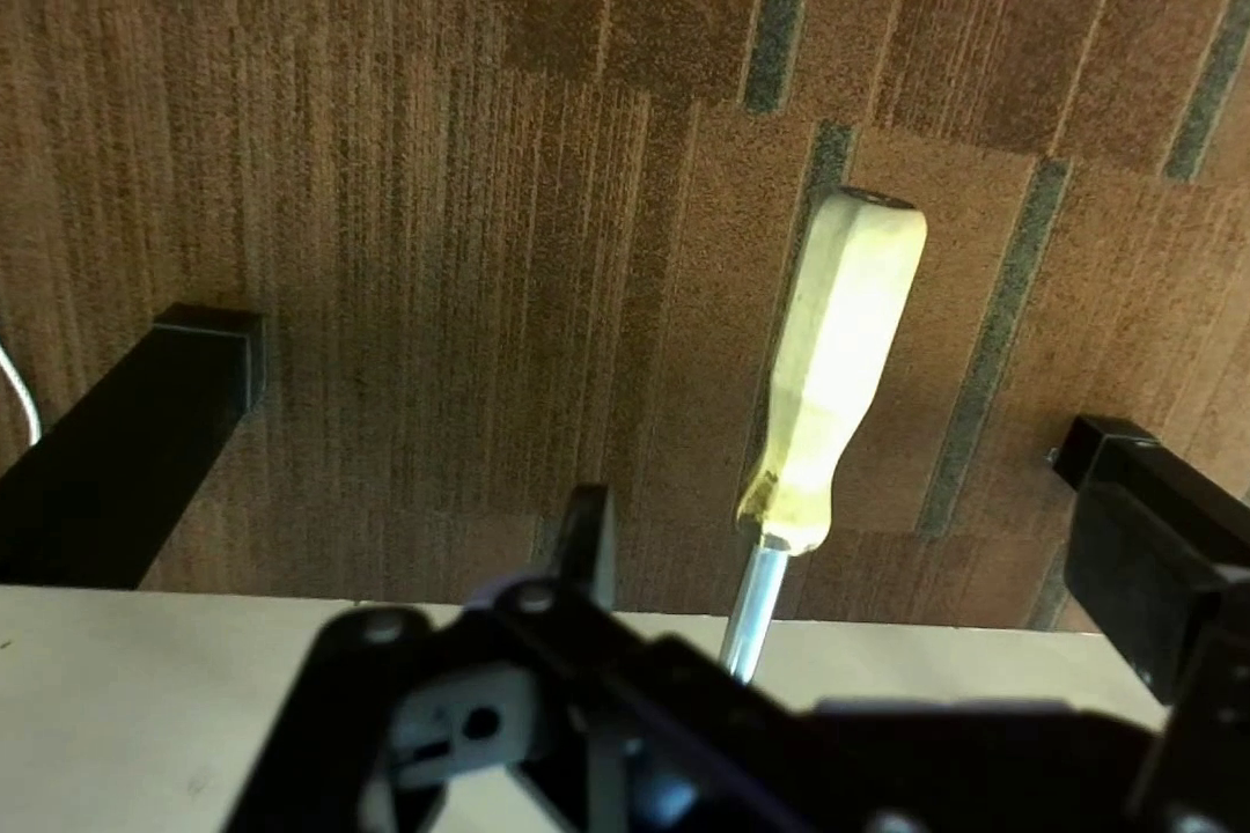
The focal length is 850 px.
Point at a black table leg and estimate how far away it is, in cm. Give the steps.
Pixel: (107, 463)
Edge pixels: (62, 416), (176, 525)
Size in the image = √((176 − 62)² + (525 − 416)²) = 158 px
Physical size ≈ 14.3 cm
Depth = focal length × physical size ÷ size in the image = 850 × 14.3 ÷ 158 = 76.9 cm
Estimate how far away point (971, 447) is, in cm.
135.5
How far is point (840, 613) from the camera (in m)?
1.458
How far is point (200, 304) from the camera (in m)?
1.015
